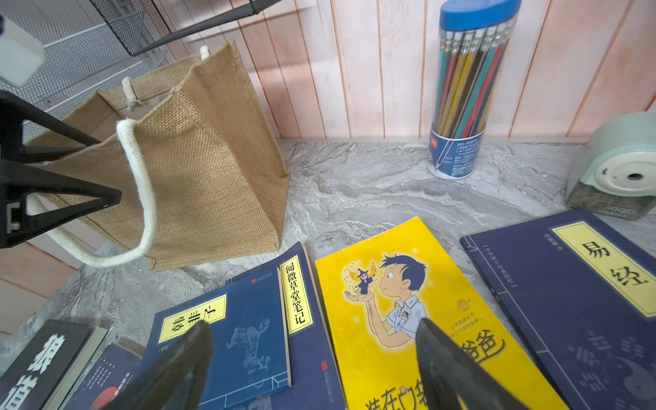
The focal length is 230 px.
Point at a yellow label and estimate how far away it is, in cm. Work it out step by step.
Position in the image: (210, 311)
Opposite edges: (161, 331), (226, 305)
Size in pixels = √((226 - 161)² + (331 - 305)²) = 70 px
Physical size ≈ 9.3 cm
Distance from the camera = focal length × physical size / size in pixels = 230 × 9.3 / 70 = 30.6 cm
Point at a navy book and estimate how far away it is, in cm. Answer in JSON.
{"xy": [570, 278], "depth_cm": 22.2}
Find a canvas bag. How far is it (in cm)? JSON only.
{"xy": [215, 164], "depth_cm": 27.0}
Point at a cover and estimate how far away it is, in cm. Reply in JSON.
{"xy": [418, 286], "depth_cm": 24.3}
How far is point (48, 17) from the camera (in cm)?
42.7
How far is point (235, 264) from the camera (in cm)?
37.4
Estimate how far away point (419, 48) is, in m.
0.38
